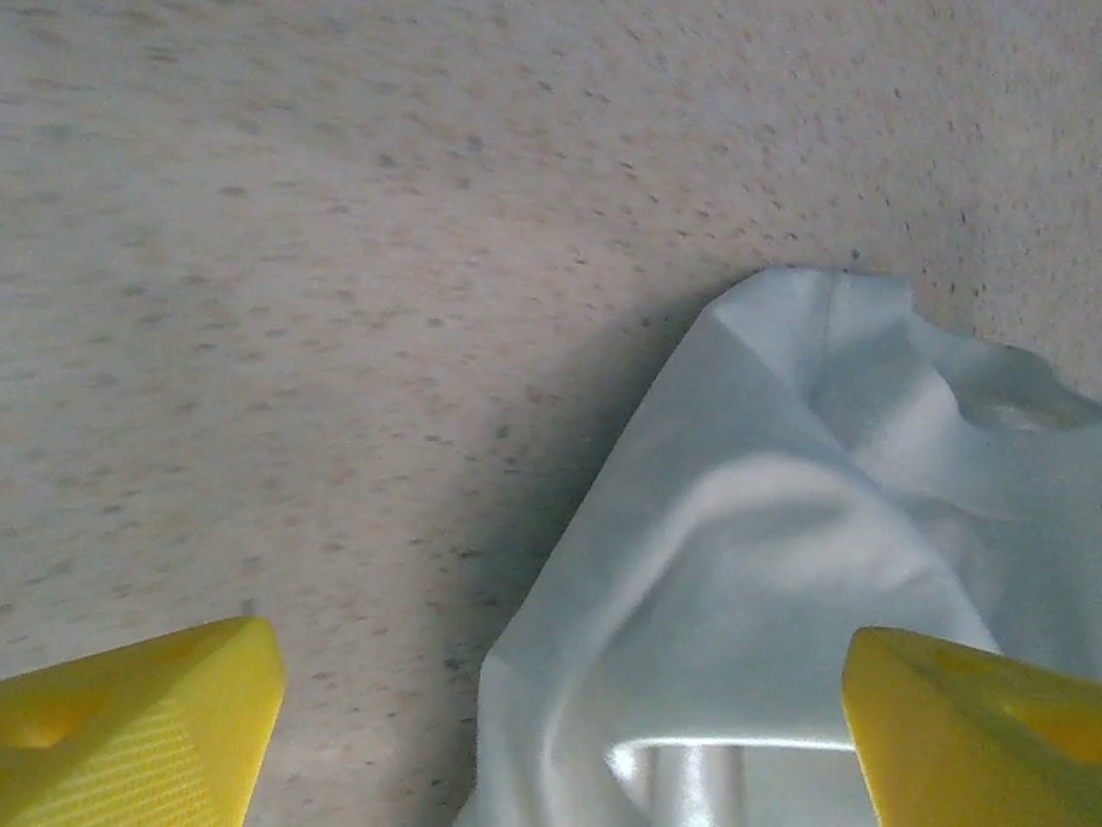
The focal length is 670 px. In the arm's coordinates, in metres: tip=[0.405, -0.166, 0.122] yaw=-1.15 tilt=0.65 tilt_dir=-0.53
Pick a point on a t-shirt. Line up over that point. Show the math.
T-shirt: pixel (775, 569)
Spot straight below the gripper: (356, 498)
Gap right in the image ≈ 0.099 m
Gap up in the image ≈ -0.020 m
Image right, in the arm's axes = (cos(yaw), sin(yaw)) = (cos(-1.15), sin(-1.15)) = (0.408, -0.913)
Image up, in the arm's axes = (-sin(yaw), cos(yaw)) = (0.913, 0.408)
Move = gap right × image right + gap up × image up = 0.099 × (0.408, -0.913) + (-0.020) × (0.913, 0.408) = (0.022, -0.099) m
New position = tip + move = (0.405, -0.166) + (0.022, -0.099) = (0.427, -0.265) m
Distance to move = √(0.022² + (-0.099)²) = 0.101 m
Lined up already (within 0.02 m)? 0.101 ≥ 0.02, so no
